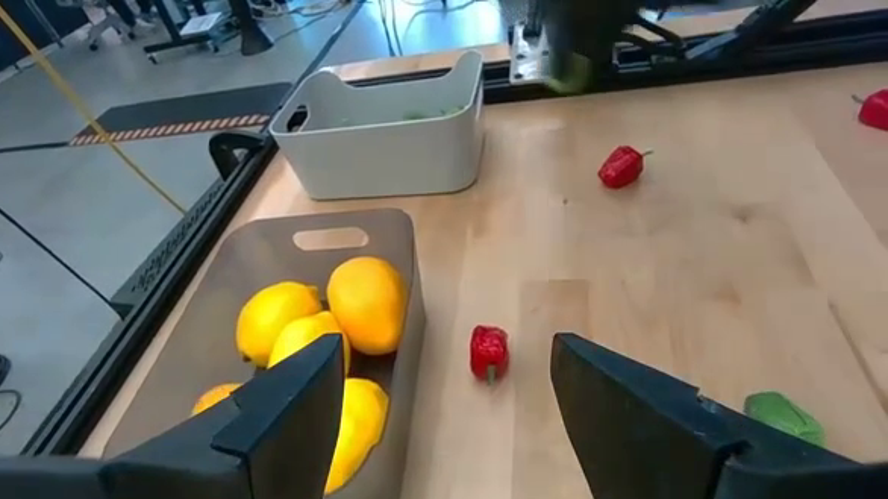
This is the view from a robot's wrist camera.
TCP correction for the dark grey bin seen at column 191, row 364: Left: 5.7 inches, down: 3.9 inches.
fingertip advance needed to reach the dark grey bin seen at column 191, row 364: 6.8 inches.
